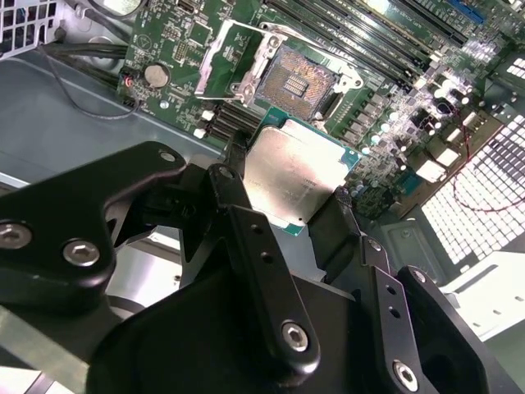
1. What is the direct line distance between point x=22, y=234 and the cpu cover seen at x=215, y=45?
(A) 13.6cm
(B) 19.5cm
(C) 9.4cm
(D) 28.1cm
(B) 19.5cm
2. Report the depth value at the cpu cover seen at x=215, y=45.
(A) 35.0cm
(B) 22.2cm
(B) 22.2cm
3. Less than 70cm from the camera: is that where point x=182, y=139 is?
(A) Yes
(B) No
(A) Yes
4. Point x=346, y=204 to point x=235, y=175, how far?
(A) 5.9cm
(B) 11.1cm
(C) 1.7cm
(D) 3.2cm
(A) 5.9cm
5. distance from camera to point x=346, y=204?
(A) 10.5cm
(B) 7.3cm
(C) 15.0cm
(C) 15.0cm
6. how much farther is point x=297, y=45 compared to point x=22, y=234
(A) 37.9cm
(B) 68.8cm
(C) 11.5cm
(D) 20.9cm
(D) 20.9cm
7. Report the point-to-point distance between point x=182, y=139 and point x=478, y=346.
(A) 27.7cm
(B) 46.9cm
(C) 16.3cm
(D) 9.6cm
(A) 27.7cm
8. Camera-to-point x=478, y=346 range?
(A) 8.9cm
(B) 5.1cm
(A) 8.9cm
